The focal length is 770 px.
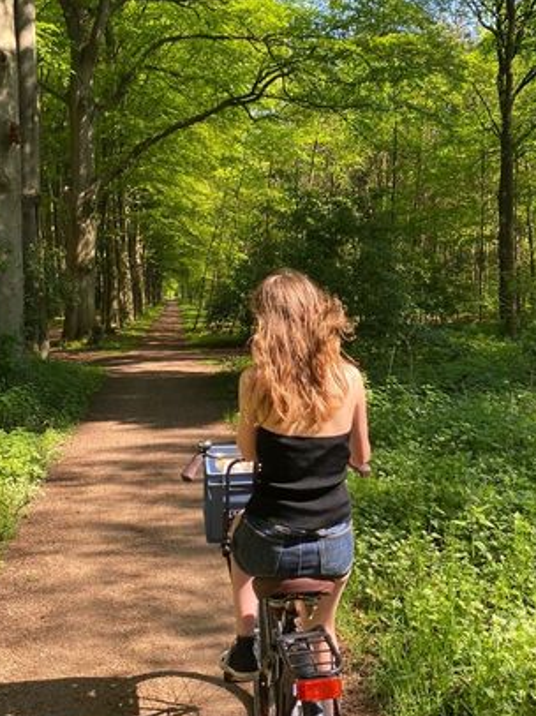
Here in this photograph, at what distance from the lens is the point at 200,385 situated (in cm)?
1423

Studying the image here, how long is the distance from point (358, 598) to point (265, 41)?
644 inches

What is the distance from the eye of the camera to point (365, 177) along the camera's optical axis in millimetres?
31188

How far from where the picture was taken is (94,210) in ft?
66.7

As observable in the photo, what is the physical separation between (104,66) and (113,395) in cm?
1222

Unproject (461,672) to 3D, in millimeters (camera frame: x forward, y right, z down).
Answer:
(3805, 951, 1545)

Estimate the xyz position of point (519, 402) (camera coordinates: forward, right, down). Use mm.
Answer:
(9753, 3217, 570)

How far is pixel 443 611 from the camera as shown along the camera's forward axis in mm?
4201

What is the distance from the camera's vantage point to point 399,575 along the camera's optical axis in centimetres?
494

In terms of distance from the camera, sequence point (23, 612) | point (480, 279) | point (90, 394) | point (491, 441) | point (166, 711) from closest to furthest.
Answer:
point (166, 711) → point (23, 612) → point (491, 441) → point (90, 394) → point (480, 279)

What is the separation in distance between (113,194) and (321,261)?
53.8 feet

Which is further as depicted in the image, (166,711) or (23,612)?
(23,612)

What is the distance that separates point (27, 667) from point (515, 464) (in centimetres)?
450

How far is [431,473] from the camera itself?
6612 mm

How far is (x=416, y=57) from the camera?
17349mm

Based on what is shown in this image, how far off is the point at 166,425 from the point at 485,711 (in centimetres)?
765

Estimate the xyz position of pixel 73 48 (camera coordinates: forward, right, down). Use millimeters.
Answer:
(17820, -4570, -7271)

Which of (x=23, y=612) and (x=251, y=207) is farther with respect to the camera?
(x=251, y=207)

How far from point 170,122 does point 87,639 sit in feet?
66.2

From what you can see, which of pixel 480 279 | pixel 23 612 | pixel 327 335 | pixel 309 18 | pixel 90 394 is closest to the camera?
pixel 327 335

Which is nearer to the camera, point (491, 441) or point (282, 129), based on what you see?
point (491, 441)

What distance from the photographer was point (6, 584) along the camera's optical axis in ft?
18.0

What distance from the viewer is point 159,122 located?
74.9 feet
